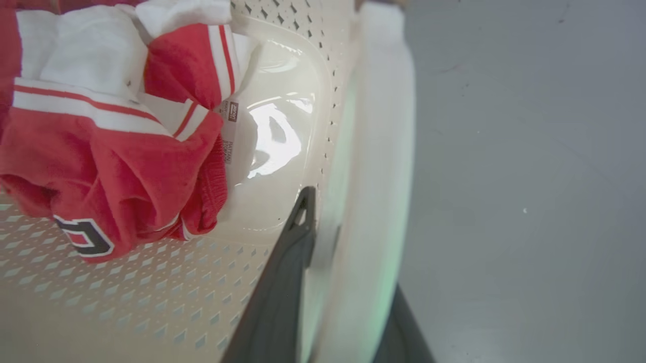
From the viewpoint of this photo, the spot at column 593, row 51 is 7.1 inches away.
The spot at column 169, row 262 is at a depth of 8.0 inches.
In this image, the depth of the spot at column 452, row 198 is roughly 8.5 inches.
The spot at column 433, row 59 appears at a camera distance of 7.8 inches.
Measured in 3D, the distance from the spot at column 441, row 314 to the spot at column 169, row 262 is 9.8 inches.
